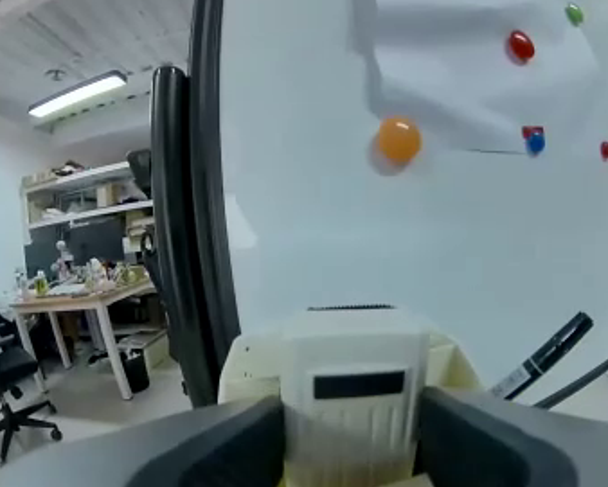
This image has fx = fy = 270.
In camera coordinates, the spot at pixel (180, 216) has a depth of 15 centimeters.
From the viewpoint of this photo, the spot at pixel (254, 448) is 8 centimeters away.
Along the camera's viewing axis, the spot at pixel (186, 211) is 16 centimeters out.
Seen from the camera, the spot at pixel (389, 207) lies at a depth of 17 centimeters.
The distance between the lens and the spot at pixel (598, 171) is 19 centimeters.
